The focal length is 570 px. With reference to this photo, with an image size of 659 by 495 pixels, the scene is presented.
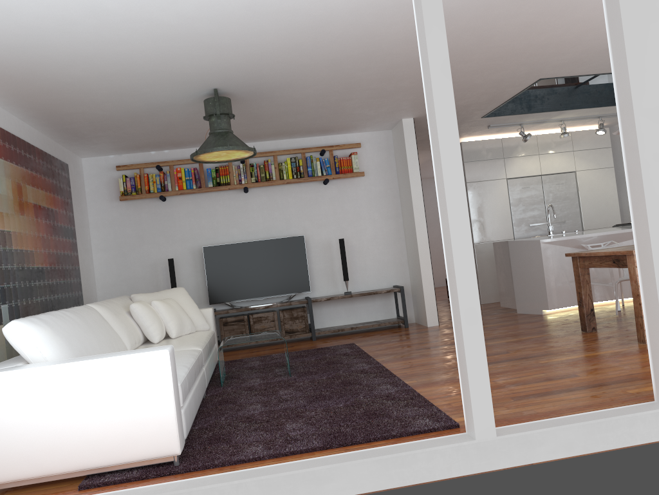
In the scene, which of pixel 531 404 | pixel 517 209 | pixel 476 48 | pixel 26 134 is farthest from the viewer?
pixel 517 209

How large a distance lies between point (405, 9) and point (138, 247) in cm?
454

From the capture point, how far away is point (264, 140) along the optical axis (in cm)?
710

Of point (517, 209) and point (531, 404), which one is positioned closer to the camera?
point (531, 404)

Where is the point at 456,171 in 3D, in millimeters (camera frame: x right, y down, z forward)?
(509, -303, 2286)

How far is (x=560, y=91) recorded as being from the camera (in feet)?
24.4

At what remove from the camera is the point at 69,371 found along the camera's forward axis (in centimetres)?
277

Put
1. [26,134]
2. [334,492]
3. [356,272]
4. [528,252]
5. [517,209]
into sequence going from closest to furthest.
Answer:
[334,492] → [26,134] → [528,252] → [356,272] → [517,209]

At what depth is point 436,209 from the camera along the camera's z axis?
13.2 meters

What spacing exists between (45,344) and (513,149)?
24.1 ft

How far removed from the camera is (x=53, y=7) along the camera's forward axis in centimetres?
315

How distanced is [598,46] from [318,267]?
389cm

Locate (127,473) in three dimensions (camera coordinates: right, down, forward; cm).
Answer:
(-99, 111, 280)

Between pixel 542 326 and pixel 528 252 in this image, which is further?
pixel 528 252

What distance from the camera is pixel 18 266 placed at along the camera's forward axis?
4.65 m

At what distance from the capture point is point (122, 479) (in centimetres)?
274

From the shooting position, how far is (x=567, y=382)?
141 inches

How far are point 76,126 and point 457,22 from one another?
12.1 ft

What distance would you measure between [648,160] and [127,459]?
275 centimetres

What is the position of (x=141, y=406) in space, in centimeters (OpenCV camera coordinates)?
(-92, 78, 281)

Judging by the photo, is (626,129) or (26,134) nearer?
(626,129)

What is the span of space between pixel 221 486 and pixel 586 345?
11.5 feet

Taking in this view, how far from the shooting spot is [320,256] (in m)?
7.22
